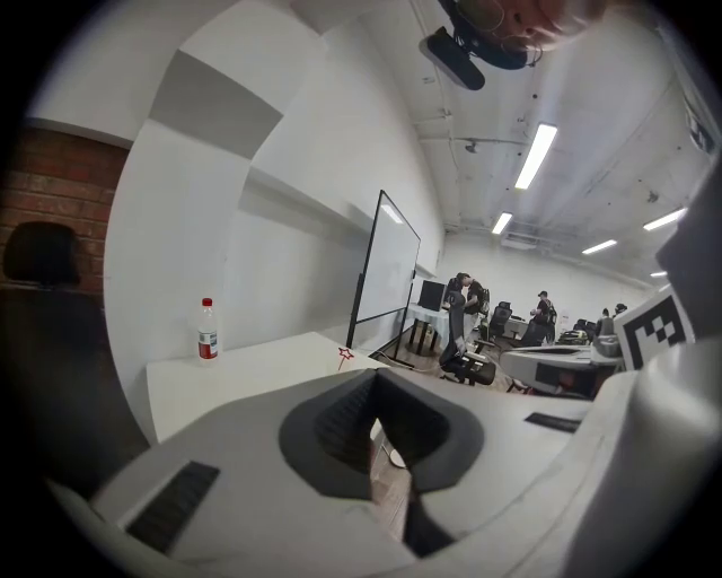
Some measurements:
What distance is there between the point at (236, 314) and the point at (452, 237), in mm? 4999 mm
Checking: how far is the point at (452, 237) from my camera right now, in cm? 438.1 cm
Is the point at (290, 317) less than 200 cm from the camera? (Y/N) Y
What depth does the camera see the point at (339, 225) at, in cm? 119.8 cm
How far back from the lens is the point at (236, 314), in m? 0.698 m
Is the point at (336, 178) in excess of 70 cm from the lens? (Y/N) Y
